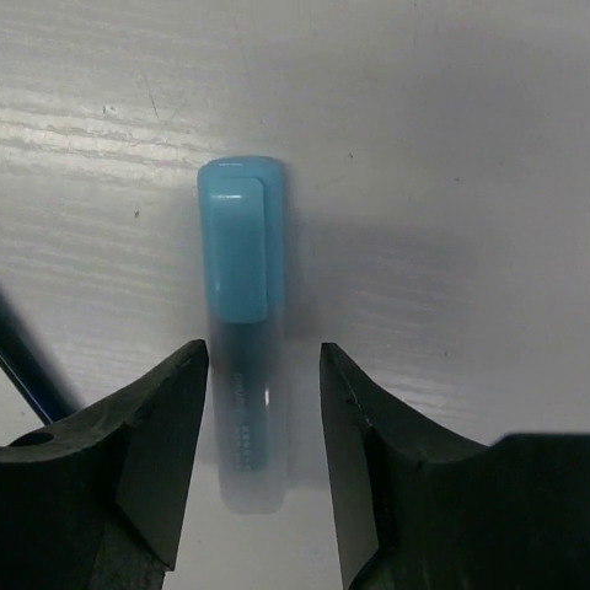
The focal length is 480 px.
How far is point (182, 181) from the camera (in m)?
0.144
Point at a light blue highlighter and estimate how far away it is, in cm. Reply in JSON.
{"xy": [240, 189], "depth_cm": 13.1}
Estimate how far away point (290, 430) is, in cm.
17.0
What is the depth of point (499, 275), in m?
0.155
